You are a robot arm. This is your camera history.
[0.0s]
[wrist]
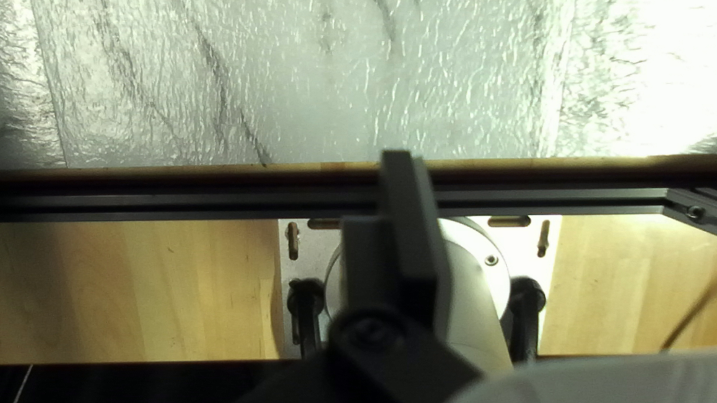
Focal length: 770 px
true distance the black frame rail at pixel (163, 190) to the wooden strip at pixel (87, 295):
11.6 centimetres.
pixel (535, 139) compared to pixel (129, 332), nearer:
Pixel (535, 139).
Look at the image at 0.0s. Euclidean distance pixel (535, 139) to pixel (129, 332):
31.5 centimetres.
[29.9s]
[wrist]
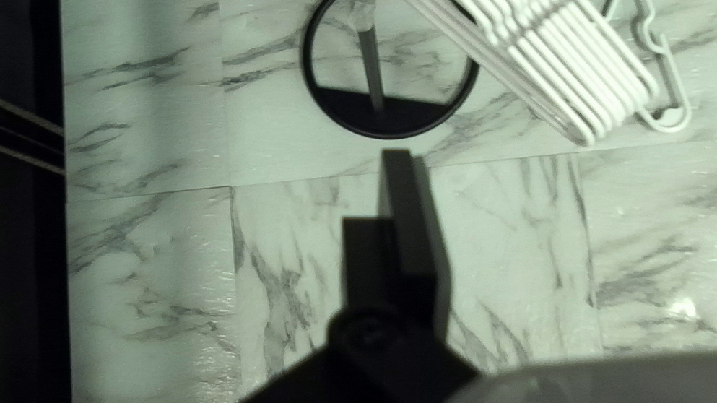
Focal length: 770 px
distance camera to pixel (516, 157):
69.5 centimetres.
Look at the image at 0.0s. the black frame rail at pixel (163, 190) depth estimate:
49.3 centimetres.
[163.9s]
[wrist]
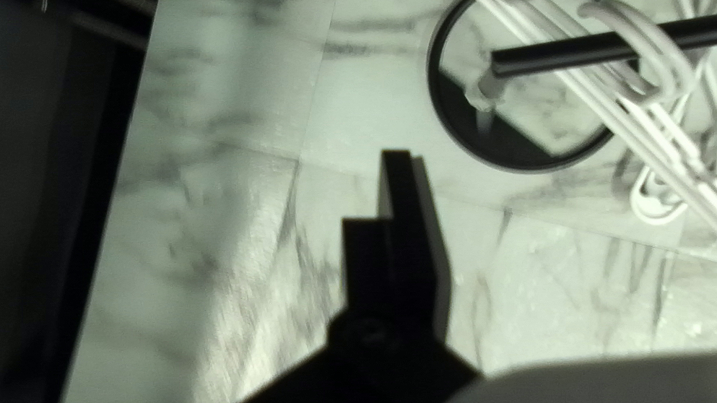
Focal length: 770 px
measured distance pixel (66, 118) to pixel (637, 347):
57.3 centimetres.
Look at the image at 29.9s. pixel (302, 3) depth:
73.0 centimetres.
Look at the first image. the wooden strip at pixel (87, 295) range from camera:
55.2 centimetres.
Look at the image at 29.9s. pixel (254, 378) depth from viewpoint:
68.4 centimetres.
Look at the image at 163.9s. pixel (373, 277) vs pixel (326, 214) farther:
Pixel (326, 214).
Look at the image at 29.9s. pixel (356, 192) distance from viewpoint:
70.1 centimetres.
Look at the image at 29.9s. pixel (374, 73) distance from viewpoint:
64.1 centimetres.
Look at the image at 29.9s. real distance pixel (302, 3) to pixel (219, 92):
11.2 centimetres.
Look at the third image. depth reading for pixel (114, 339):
69.2 centimetres.
